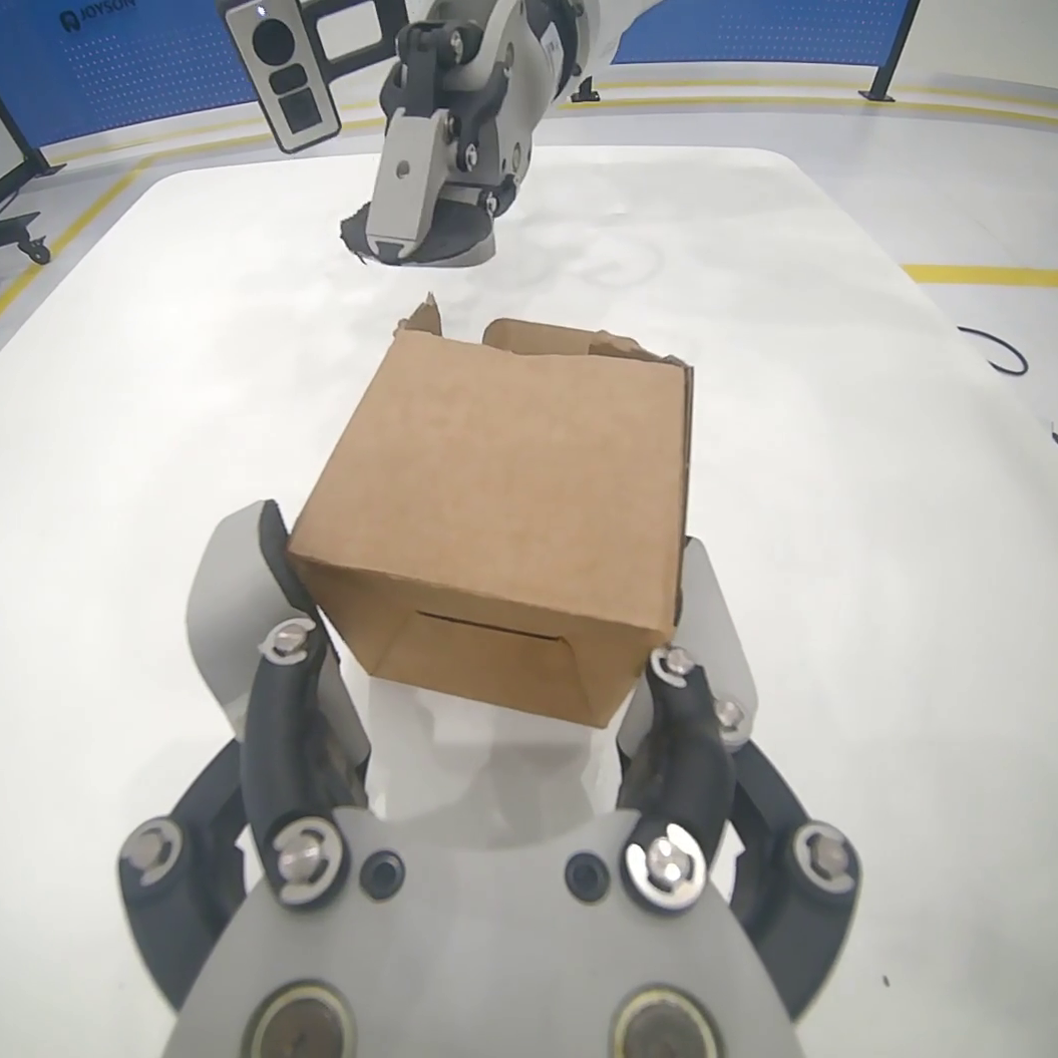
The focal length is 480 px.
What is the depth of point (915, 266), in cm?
136.5
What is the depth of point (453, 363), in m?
0.13
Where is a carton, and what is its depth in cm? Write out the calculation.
Location: (499, 489)
Endpoints: (325, 468), (680, 551)
Size in the image = √((680 - 325)² + (551 - 468)²) = 365 px
Actual size ≈ 8.0 cm
Depth = focal length × actual size / size in the image = 480 × 8.0 / 365 = 10.5 cm
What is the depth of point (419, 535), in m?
0.10
